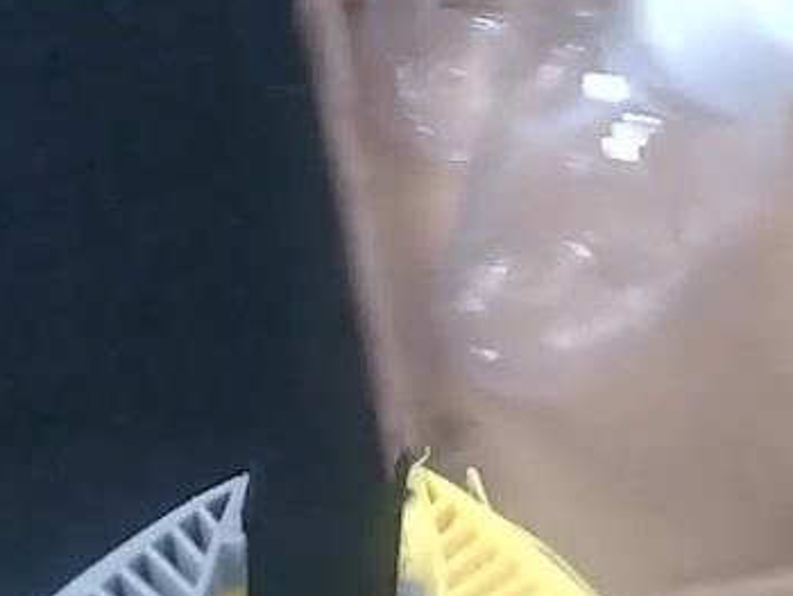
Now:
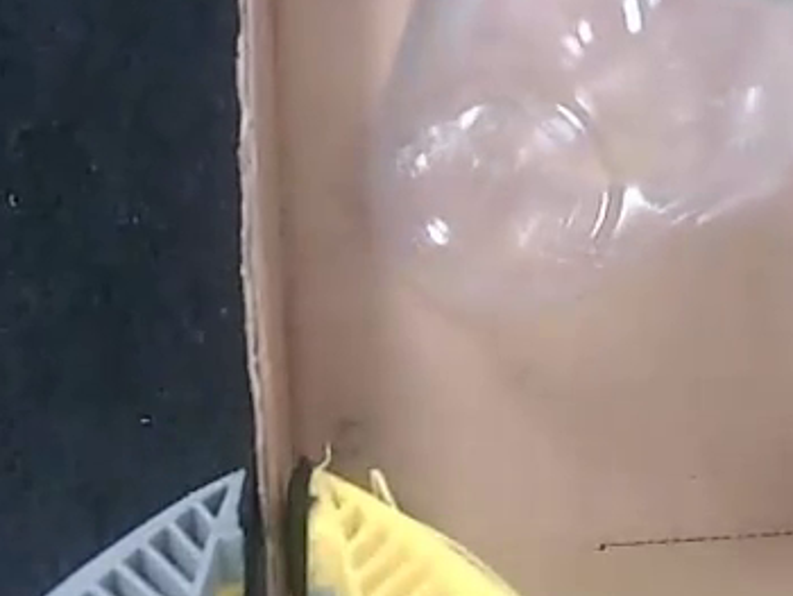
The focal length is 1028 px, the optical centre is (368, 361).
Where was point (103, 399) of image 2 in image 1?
hidden
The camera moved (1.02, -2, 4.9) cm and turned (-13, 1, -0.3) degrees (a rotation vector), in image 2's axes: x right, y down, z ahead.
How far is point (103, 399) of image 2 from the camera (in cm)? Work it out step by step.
Same point in image 1: hidden, so can't triangulate
Depth by eye ≈ 16.5 cm
